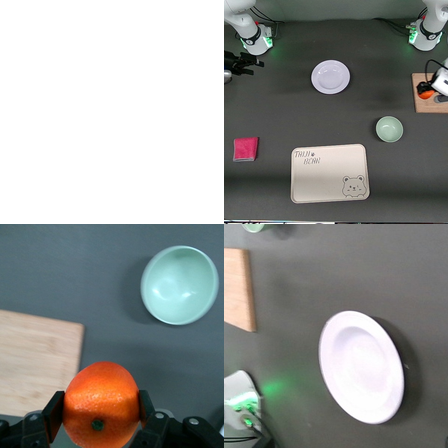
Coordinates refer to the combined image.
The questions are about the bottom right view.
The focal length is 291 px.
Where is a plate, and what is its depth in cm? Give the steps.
Pixel: (360, 367)
Edges: (335, 314), (387, 419)
Size in pixels = sqrt((387 - 335)^2 + (419 - 314)^2) = 117 px
True size ≈ 21.9 cm
Distance = focal length * true size / size in pixels = 291 * 21.9 / 117 = 54.5 cm
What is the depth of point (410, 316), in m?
0.481
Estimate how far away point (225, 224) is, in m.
0.850
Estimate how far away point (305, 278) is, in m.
0.650
